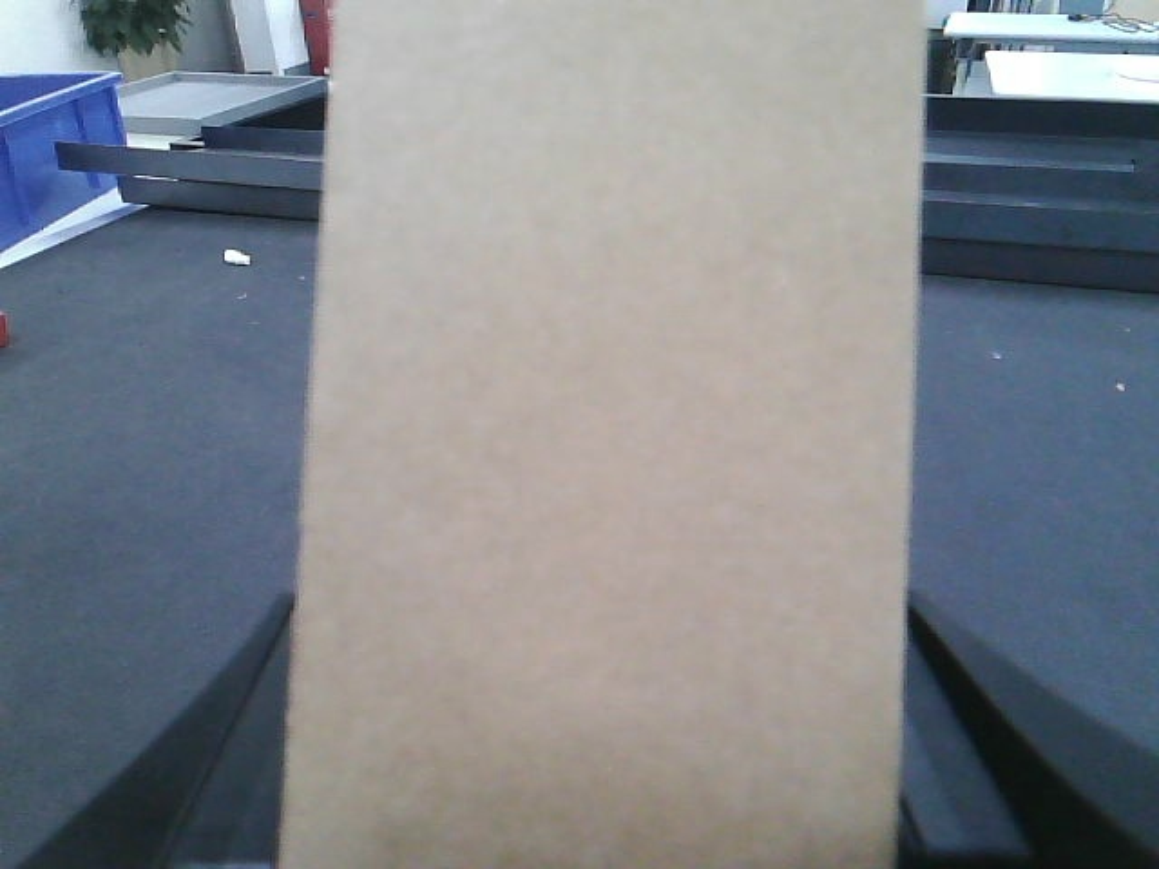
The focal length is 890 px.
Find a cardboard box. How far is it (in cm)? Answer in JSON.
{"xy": [607, 417], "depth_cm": 8.6}
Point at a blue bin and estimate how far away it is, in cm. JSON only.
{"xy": [55, 147], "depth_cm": 113.1}
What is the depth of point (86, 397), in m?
0.78
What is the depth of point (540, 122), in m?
0.09
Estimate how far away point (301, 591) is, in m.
0.09
